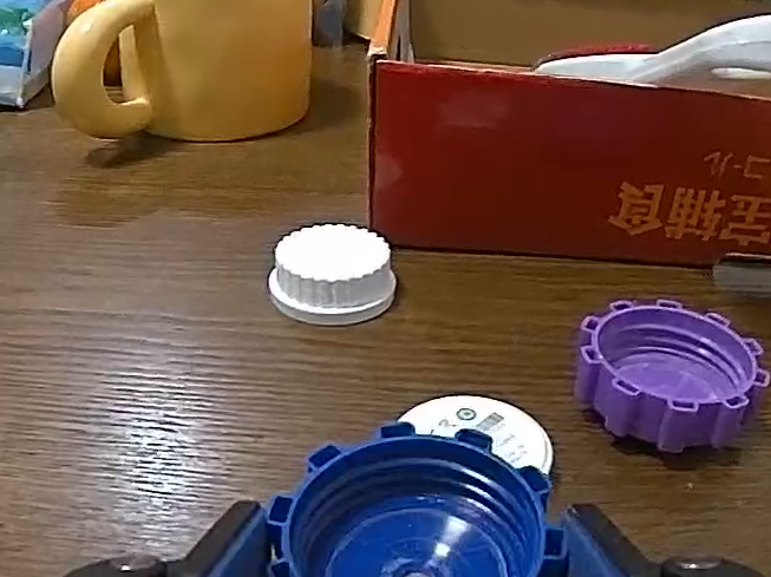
How wide is the purple cap located at (693, 392) from the gripper's point of view in inches? Answer: 2.1 inches
What is the distance between the camera and the blue cap located at (418, 551) in inches? Answer: 6.2 inches
Please tell me the depth of the purple cap located at (693, 392) as seen from the camera. Report lengths in inches. Answer: 9.3 inches
